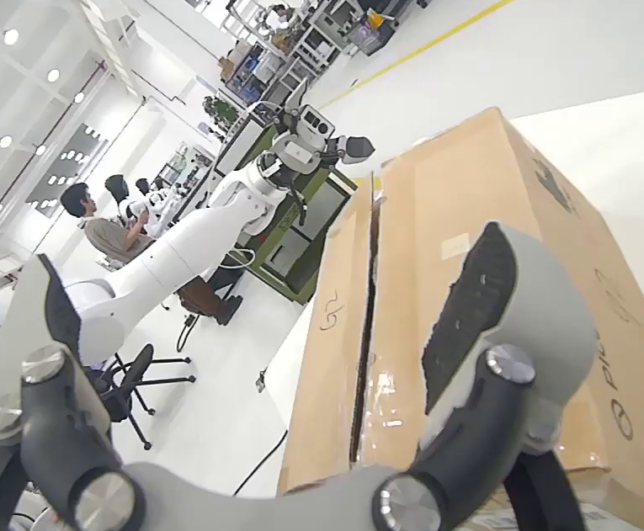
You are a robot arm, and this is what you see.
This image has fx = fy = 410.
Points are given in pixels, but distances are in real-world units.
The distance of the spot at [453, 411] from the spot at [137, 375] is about 326 centimeters.
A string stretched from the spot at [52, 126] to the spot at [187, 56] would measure 235 centimeters.
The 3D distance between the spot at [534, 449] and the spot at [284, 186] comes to 55 centimeters.
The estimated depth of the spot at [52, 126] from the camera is 533 centimeters.
